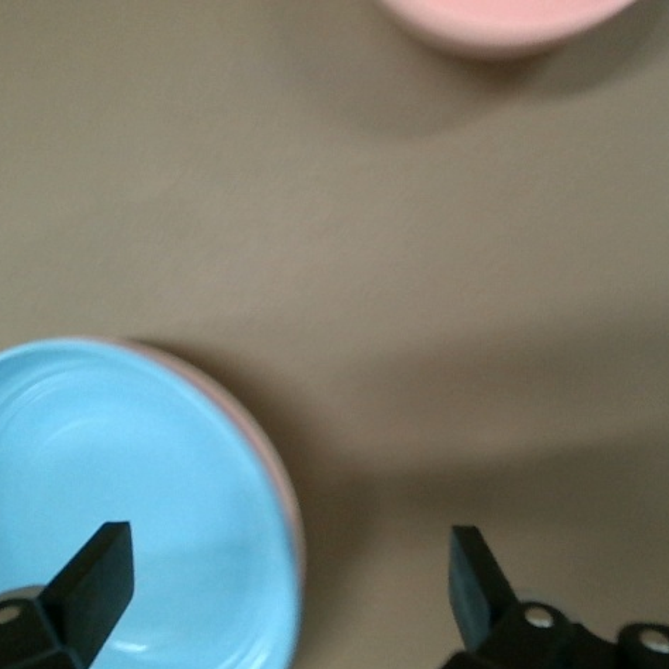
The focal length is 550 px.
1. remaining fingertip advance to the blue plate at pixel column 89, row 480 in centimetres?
10 centimeters
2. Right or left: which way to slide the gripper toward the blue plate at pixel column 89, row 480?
left
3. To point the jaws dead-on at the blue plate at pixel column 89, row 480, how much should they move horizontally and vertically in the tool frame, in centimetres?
left 11 centimeters, down 2 centimeters
